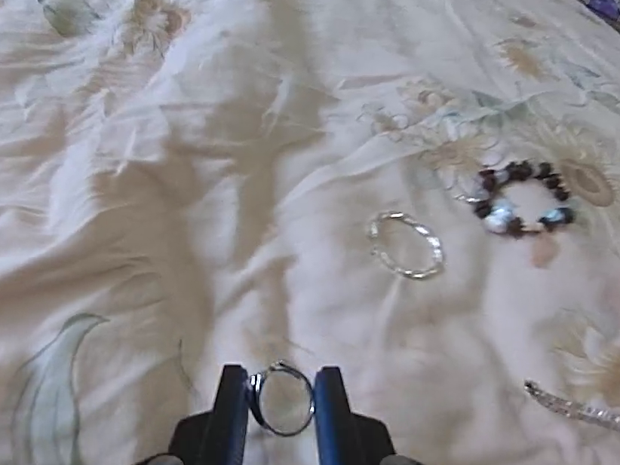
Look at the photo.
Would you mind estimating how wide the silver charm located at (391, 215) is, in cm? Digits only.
4.2
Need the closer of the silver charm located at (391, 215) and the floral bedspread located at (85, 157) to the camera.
floral bedspread
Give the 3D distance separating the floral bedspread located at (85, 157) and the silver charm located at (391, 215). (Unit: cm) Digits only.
15.3
